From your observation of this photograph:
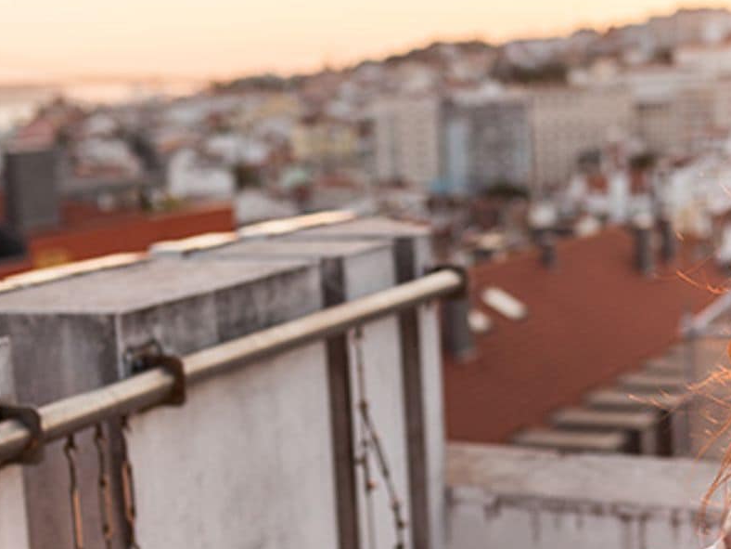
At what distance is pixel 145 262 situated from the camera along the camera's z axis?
6.03 m

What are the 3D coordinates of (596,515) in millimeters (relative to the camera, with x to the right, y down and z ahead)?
(994, 1033, 7131)

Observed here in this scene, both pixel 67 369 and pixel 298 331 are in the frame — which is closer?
pixel 67 369

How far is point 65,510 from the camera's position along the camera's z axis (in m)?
4.90

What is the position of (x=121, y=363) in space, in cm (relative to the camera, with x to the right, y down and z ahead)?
(-67, 25, 469)

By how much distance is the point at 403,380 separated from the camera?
6.93m

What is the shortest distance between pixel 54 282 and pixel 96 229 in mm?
34345

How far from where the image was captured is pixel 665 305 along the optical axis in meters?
28.7

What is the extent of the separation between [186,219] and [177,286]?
3783 centimetres

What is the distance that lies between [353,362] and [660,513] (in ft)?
5.13

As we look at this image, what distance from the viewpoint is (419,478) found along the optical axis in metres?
7.16

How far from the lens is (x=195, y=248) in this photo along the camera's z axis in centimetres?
649

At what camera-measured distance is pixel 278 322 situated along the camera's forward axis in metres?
5.68

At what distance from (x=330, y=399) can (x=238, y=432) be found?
0.77 meters

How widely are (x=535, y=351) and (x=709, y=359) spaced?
2.60 meters

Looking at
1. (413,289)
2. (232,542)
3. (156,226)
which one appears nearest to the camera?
(232,542)

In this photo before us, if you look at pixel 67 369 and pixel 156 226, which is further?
pixel 156 226

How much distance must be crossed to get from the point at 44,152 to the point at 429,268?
34065 mm

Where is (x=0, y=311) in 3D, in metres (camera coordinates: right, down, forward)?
(-1.03, 0.11, 4.84)

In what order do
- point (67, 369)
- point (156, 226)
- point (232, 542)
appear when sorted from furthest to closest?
point (156, 226)
point (232, 542)
point (67, 369)

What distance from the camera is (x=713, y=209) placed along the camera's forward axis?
52.7 m

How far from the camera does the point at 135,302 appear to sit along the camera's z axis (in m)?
4.92
